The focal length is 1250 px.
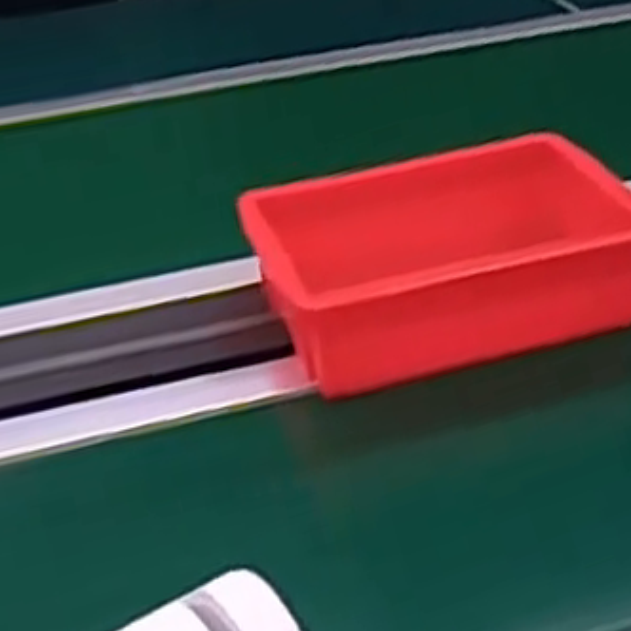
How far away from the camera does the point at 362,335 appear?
751 mm

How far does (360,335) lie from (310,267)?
10.9cm

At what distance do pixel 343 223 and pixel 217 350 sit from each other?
5.21 inches

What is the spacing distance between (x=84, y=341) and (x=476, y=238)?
28.8cm

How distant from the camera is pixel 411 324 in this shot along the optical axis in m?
0.754

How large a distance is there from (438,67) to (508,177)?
89.2 cm

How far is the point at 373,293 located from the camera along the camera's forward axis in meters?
0.744

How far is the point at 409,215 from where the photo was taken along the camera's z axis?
2.797 feet

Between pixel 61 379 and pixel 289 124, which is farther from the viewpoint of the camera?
pixel 289 124

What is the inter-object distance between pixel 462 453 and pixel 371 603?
0.544 ft

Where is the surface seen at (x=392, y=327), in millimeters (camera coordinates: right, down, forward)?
(47, 8, 754)

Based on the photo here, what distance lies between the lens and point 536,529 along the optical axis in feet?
3.533

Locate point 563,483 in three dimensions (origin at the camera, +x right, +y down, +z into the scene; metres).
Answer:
(0.215, 0.146, 1.071)

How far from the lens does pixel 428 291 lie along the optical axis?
0.749 m

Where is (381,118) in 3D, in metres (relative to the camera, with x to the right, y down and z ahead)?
(0.091, -0.270, 1.721)

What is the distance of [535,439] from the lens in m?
1.058

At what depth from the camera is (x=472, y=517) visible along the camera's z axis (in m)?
1.077

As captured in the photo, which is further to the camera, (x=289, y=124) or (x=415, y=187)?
(x=289, y=124)

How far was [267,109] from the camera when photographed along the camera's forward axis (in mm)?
1706

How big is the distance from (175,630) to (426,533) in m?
0.606
